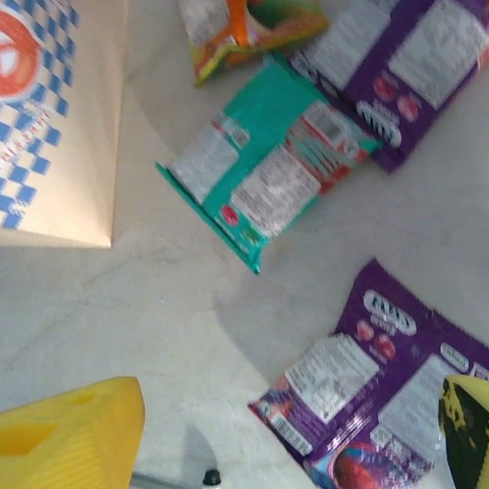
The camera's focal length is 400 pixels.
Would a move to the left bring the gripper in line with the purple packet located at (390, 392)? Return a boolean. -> false
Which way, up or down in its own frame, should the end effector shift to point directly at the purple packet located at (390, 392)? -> down
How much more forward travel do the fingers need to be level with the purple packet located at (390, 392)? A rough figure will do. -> ~5 in
